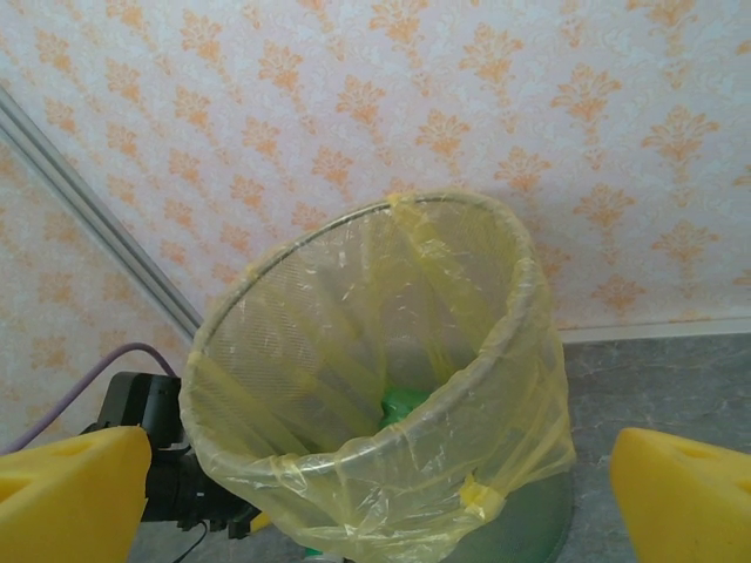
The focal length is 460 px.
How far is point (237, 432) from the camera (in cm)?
32.3
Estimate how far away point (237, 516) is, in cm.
43.4
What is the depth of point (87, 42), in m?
0.54
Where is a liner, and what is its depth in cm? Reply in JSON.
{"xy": [516, 387], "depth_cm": 22.8}
